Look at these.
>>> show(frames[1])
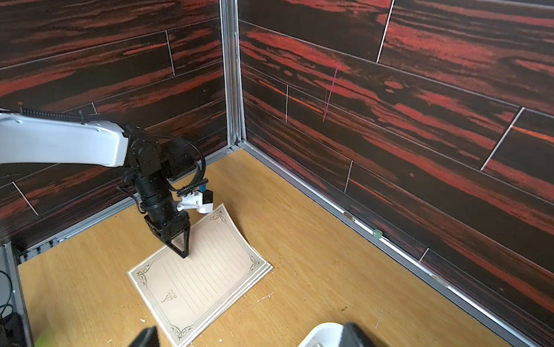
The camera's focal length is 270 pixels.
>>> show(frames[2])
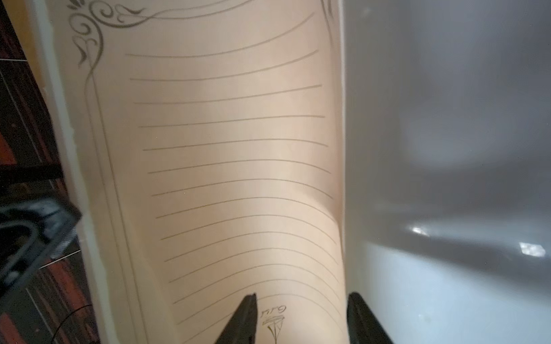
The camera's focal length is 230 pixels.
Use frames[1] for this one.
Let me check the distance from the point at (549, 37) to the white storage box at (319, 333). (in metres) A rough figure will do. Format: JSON {"answer_m": 0.50}
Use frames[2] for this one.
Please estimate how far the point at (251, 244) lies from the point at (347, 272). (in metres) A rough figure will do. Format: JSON {"answer_m": 0.06}
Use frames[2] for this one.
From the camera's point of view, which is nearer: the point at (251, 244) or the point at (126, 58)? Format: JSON {"answer": "point at (126, 58)"}
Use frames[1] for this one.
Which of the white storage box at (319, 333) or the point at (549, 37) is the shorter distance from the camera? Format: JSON {"answer": "point at (549, 37)"}
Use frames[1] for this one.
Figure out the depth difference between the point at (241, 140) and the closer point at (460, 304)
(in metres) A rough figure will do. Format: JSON {"answer_m": 0.41}
